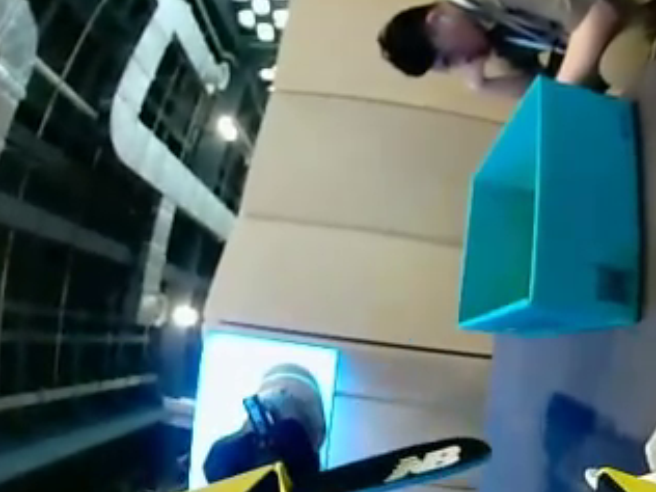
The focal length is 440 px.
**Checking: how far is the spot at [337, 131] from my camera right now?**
approx. 253.0 cm

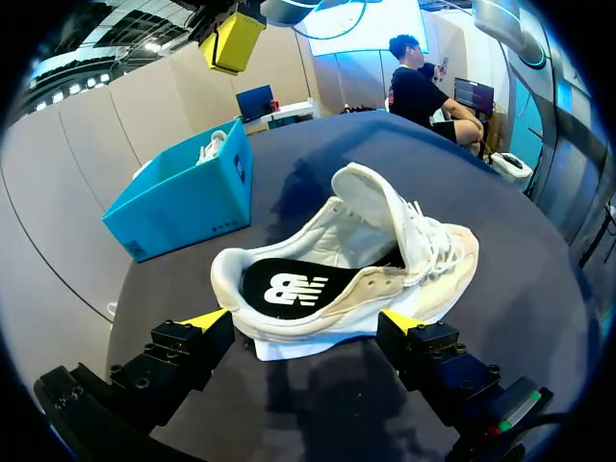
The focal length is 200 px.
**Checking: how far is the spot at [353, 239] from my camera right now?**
approx. 19.5 cm

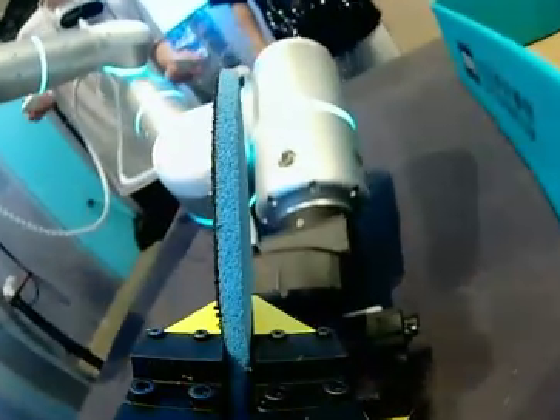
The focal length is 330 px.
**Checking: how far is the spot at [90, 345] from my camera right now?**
approx. 195.8 cm

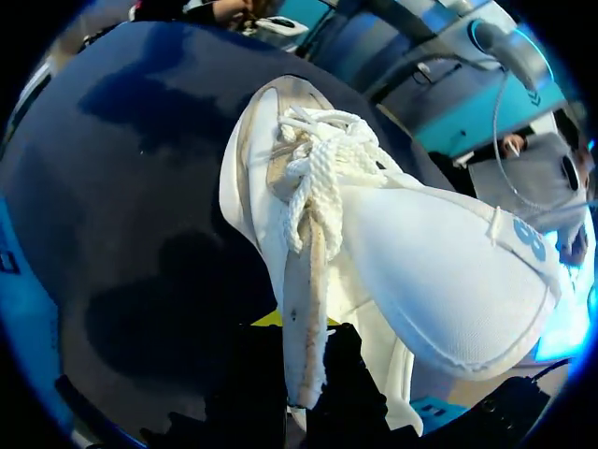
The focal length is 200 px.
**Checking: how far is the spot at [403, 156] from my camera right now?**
approx. 38.6 cm

